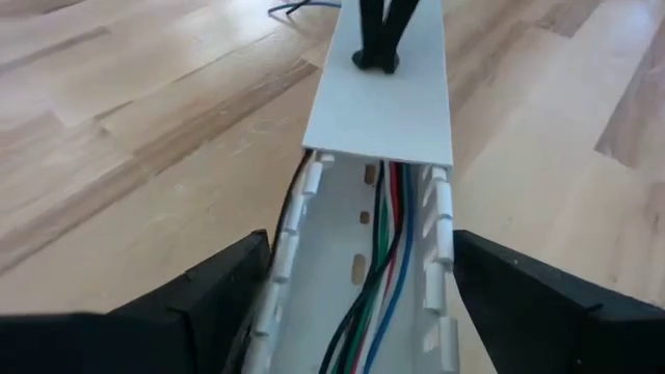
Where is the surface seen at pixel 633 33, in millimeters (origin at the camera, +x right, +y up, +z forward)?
(265, 137, 296)

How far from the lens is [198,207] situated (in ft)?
0.531

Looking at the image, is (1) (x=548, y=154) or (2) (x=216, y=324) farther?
(1) (x=548, y=154)

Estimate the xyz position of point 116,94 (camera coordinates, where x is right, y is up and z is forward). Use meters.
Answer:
(-0.134, 0.058, 0.205)

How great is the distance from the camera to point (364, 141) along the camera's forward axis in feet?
0.385

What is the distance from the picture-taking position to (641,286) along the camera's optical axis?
0.502 feet

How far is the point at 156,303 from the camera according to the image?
0.198 ft

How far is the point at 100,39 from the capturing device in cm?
23.8

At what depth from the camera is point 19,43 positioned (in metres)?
0.230

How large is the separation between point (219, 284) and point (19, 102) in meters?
0.216

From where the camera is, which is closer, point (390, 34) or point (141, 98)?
point (390, 34)

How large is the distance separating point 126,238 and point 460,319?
149 mm

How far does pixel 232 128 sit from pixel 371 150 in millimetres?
110

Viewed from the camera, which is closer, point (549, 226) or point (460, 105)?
point (549, 226)

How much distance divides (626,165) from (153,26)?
13.20 inches

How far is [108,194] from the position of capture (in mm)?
162

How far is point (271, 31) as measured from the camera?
26.0 cm

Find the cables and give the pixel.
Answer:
(379, 259)
